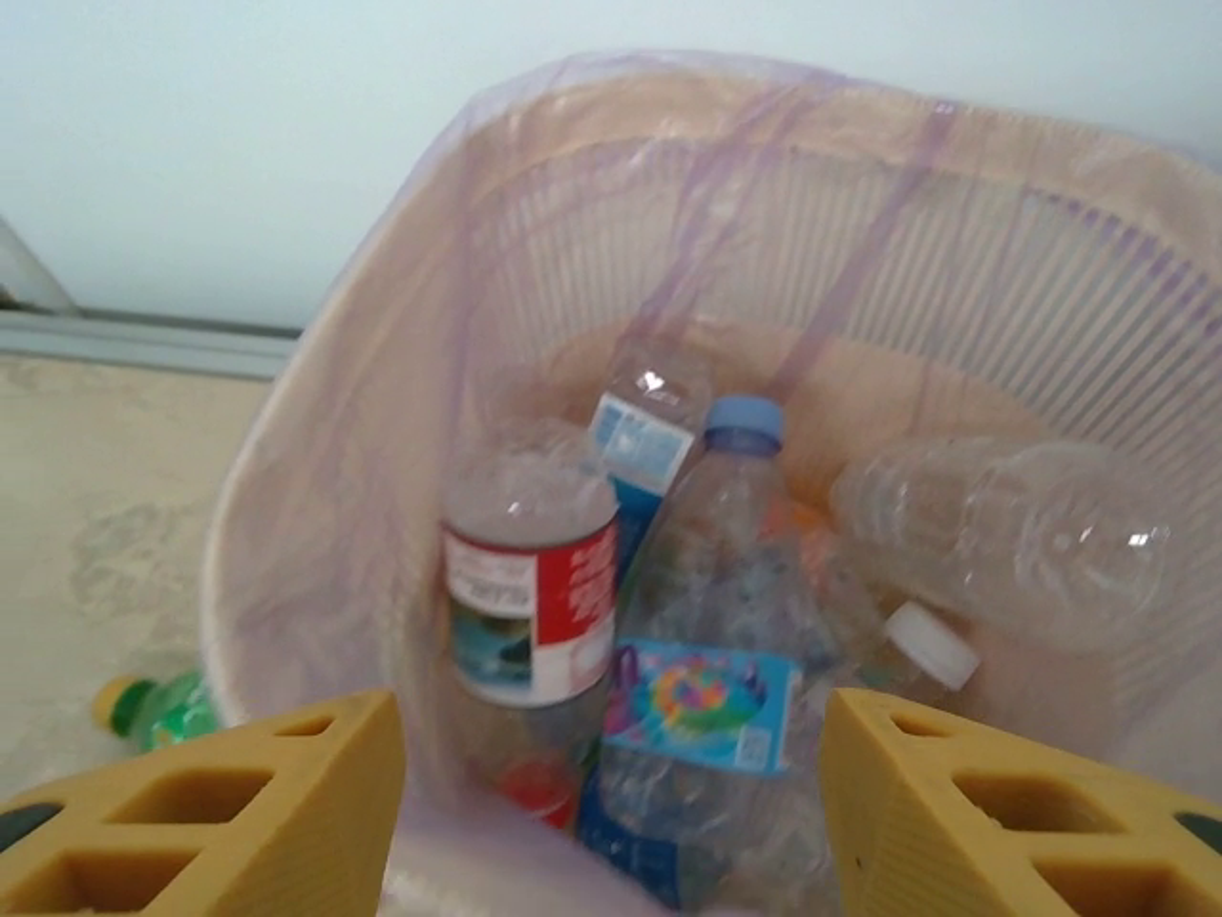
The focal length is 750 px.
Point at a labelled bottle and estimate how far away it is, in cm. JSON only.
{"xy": [527, 505], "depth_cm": 25.1}
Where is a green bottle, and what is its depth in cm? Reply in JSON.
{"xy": [159, 715], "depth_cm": 38.1}
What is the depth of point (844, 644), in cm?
31.4
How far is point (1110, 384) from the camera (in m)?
0.25
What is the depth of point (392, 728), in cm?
9.1
